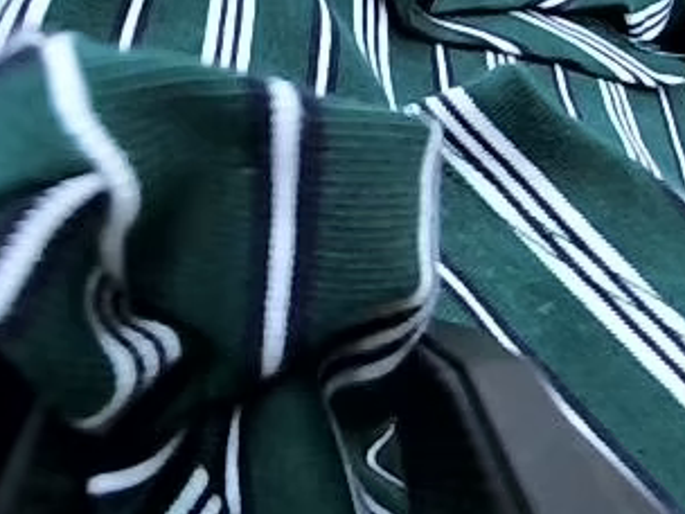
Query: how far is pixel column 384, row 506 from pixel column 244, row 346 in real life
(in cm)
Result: roughly 3.1 cm
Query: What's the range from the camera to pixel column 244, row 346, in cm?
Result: roughly 7.7 cm
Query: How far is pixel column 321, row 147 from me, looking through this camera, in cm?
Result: roughly 7.4 cm
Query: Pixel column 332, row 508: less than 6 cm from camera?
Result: no
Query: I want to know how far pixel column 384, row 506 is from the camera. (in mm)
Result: roughly 91 mm
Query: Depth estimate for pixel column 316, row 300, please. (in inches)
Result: roughly 3.0 in
